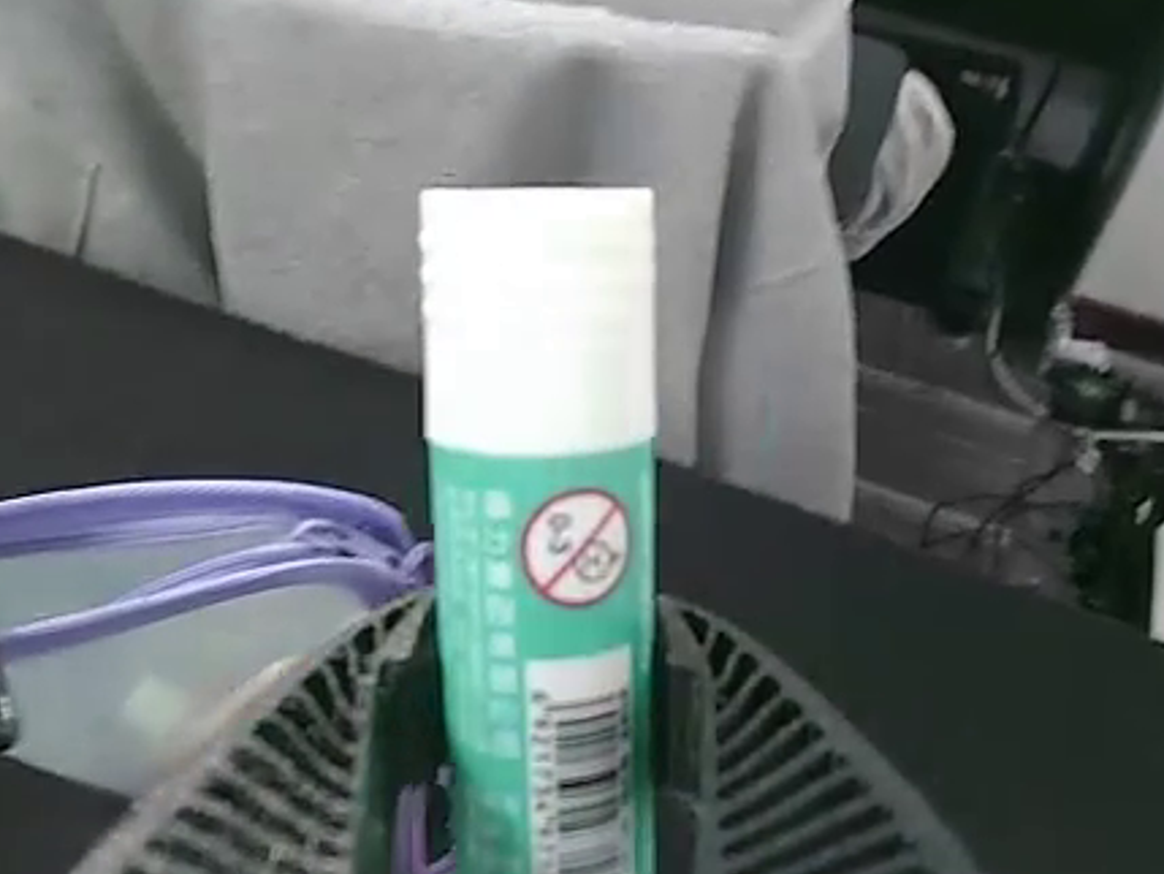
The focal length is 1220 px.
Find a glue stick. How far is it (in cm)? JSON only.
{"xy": [541, 603], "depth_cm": 12.0}
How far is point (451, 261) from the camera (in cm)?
11.5
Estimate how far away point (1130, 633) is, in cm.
53.0
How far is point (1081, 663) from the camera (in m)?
0.516
